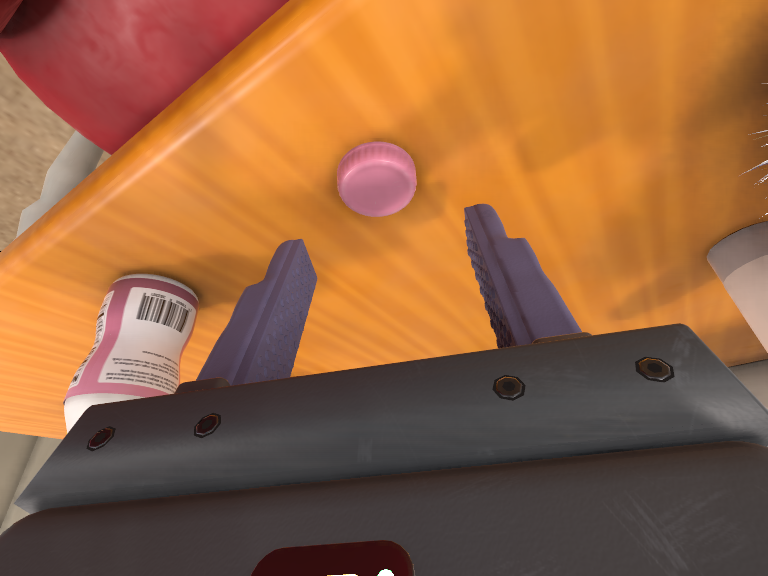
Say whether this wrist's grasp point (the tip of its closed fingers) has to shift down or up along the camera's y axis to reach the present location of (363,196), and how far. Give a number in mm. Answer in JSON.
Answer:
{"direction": "up", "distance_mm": 21}

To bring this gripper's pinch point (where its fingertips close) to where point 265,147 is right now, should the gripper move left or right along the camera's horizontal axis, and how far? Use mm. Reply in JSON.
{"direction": "left", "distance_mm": 47}

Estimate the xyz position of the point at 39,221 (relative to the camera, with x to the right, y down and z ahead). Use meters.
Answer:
(-0.175, -0.034, 0.193)

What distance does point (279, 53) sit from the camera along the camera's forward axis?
4.81 inches

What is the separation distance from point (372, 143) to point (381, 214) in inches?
1.25

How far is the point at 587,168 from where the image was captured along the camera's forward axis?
0.552ft

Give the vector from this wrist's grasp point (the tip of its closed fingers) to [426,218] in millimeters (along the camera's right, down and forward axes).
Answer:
(20, -17, 37)

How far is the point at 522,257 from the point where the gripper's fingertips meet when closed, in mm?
60

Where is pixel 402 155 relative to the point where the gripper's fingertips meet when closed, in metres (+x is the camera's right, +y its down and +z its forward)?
(0.006, -0.035, -0.001)

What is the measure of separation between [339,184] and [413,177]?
0.03 metres

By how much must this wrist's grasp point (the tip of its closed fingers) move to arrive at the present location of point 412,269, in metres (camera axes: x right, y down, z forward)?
(0.016, 0.006, 0.072)

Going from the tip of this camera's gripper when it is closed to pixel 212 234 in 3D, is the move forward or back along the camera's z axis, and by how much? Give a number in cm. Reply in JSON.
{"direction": "forward", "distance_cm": 3.7}

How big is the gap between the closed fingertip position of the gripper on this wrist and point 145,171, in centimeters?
10.3

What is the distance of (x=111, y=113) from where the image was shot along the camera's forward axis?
0.40 meters

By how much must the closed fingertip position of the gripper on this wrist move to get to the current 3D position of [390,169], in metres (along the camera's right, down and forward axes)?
(0.002, -0.029, -0.002)

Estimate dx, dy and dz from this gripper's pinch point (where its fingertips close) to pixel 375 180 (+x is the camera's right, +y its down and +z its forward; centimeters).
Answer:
(-0.4, -2.6, 0.2)

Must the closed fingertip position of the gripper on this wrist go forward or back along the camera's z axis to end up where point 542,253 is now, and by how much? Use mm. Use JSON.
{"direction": "forward", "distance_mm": 67}

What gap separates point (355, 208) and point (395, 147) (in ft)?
0.10

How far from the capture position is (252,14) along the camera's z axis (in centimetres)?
32.6

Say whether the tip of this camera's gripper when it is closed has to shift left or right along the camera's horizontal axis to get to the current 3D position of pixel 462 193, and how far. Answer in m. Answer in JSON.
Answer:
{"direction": "right", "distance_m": 0.035}
